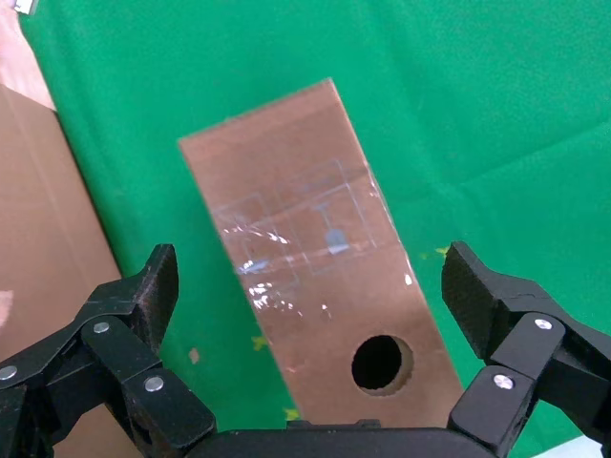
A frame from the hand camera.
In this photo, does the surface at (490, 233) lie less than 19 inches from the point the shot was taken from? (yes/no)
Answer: yes
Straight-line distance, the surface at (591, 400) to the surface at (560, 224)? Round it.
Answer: about 10 inches
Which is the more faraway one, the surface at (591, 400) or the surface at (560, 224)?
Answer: the surface at (560, 224)
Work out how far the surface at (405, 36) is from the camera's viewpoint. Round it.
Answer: about 12 inches
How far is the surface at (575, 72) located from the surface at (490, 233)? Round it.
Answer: about 5 inches
